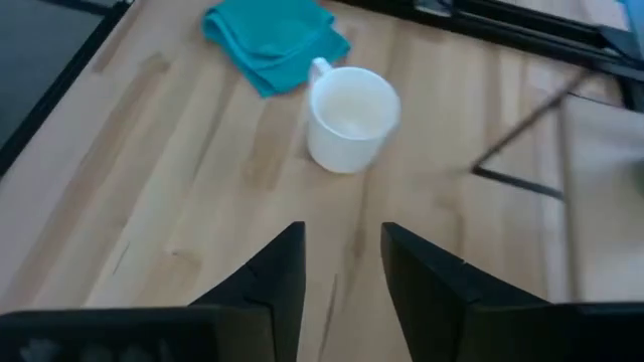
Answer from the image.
On the horizontal axis of the image, the gripper is positioned relative to the teal folded cloth at x=277, y=40 on the right.
best vertical move in the frame to get away from the teal folded cloth at x=277, y=40: down
Sliding the teal folded cloth at x=277, y=40 over to the white mug at x=346, y=115 would move it in the image in this vertical direction: down.
